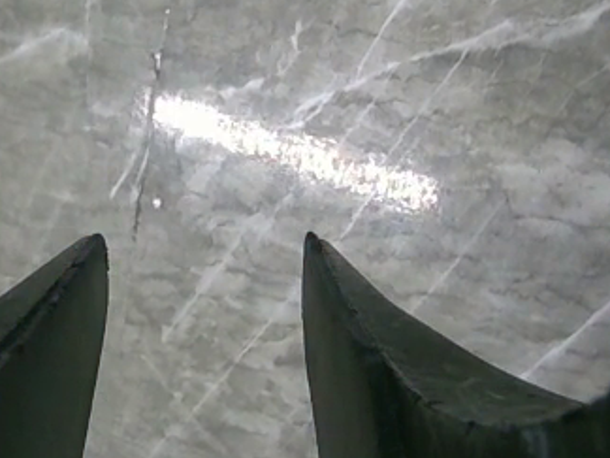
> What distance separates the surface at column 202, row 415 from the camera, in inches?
Roughly 12.3 inches from the viewpoint.
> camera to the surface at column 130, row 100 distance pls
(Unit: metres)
0.281 metres or so.
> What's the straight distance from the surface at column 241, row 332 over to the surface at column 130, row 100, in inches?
I'd say 3.9 inches.
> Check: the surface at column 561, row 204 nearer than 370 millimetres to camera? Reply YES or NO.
YES
